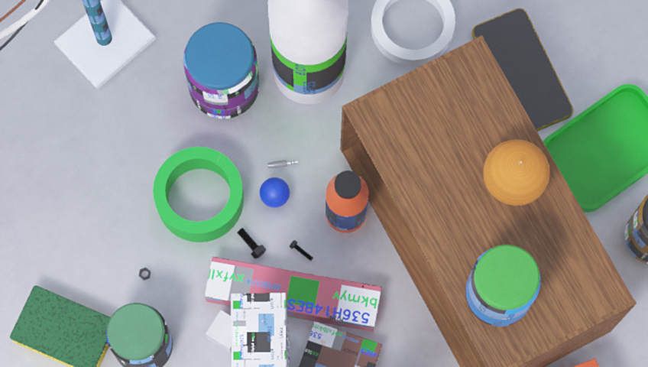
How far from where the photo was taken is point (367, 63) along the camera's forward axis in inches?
88.66

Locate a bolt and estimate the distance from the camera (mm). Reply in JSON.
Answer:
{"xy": [300, 250], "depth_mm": 2187}

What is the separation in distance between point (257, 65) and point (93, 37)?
0.202m

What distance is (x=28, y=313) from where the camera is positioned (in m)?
2.141

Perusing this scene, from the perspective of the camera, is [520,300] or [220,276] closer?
[520,300]

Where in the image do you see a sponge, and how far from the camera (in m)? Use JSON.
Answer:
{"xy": [61, 329], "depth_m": 2.137}

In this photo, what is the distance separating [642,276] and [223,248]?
0.497m

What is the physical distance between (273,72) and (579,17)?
1.256 ft

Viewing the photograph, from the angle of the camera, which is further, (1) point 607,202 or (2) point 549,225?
(1) point 607,202

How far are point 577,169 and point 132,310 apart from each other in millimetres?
561

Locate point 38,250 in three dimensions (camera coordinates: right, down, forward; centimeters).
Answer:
(-33.8, 7.9, 219.4)

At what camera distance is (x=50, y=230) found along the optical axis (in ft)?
7.216

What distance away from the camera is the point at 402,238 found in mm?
2193

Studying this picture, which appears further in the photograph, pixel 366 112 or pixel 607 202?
pixel 607 202

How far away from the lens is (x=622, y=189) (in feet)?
7.207

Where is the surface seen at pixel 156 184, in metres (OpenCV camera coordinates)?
(-0.196, 0.001, 2.164)

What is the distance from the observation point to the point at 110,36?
2.226m

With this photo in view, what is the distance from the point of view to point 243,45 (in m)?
2.126

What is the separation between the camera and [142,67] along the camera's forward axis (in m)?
2.250
